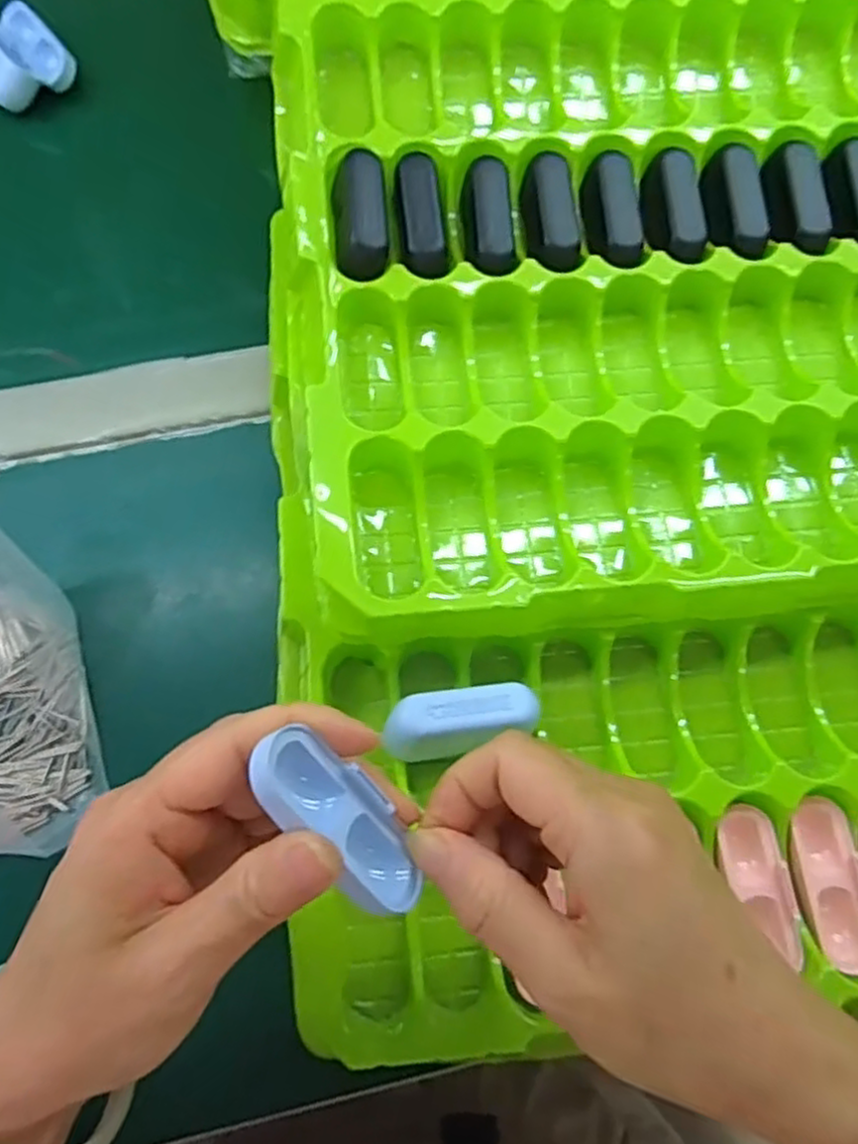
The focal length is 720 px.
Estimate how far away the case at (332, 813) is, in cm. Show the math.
Edges: (258, 742), (419, 898)
Real size ≈ 6.3 cm
Size in the image = √((419 − 258)² + (898 − 742)²) = 224 px
Distance from the camera = focal length × real size / size in the image = 720 × 6.3 / 224 = 20.2 cm
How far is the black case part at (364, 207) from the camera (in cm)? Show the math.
Edges: (355, 149), (364, 282)
Real size ≈ 6.2 cm
Size in the image = √((364 − 355)² + (282 − 149)²) = 133 px
Distance from the camera = focal length × real size / size in the image = 720 × 6.2 / 133 = 33.6 cm
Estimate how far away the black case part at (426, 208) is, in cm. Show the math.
Edges: (414, 153), (428, 279)
Real size ≈ 5.9 cm
Size in the image = √((428 − 414)² + (279 − 153)²) = 127 px
Distance from the camera = focal length × real size / size in the image = 720 × 5.9 / 127 = 33.4 cm
